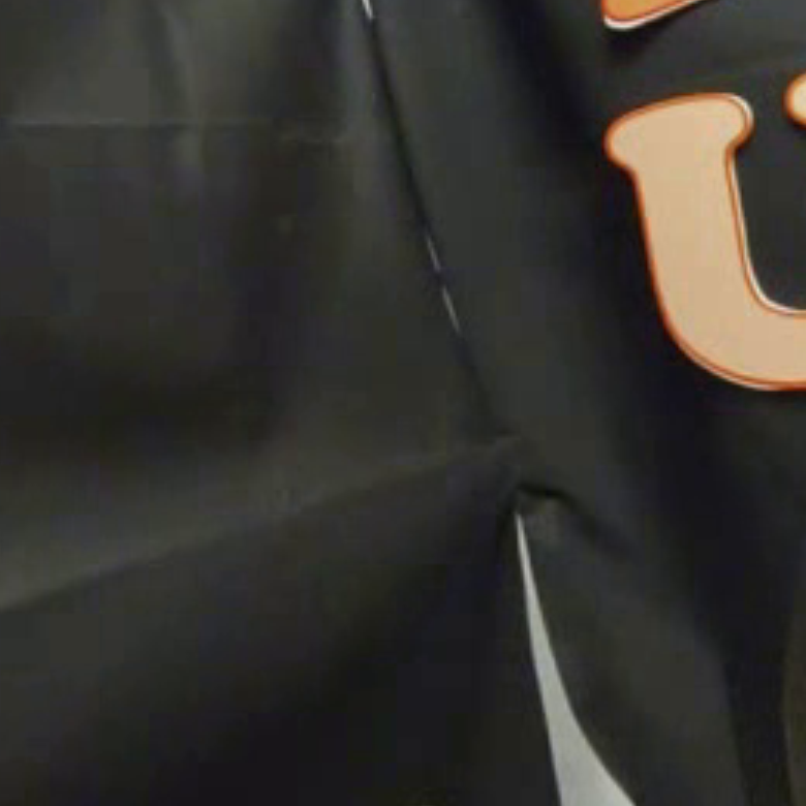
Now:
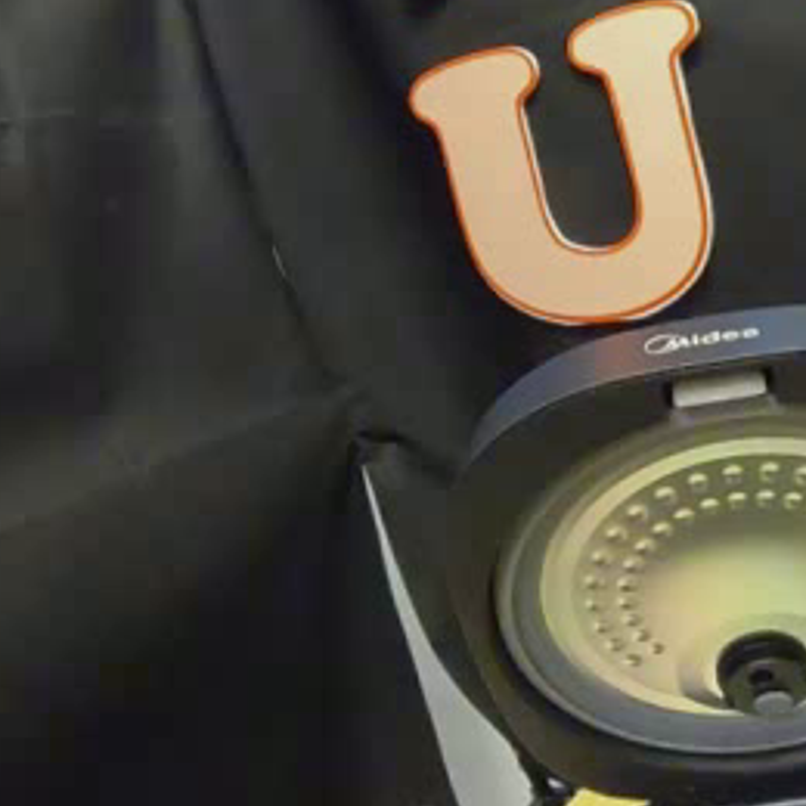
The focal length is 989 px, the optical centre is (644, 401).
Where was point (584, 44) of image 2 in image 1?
[804, 96]
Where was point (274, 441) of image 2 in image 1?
[434, 489]
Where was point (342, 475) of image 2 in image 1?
[497, 530]
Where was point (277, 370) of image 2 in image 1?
[440, 412]
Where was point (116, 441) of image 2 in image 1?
[273, 473]
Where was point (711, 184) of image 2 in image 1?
out of view
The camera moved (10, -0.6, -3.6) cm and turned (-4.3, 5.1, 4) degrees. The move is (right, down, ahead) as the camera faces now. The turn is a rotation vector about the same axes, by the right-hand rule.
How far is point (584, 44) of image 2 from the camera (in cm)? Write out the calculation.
Match in image 1: (804, 96)
Lens distortion: too large to triangulate
Depth by eye ~ 84.4 cm
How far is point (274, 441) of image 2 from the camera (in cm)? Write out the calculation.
Match in image 1: (434, 489)
Lens distortion: too large to triangulate
Depth by eye ~ 102.3 cm
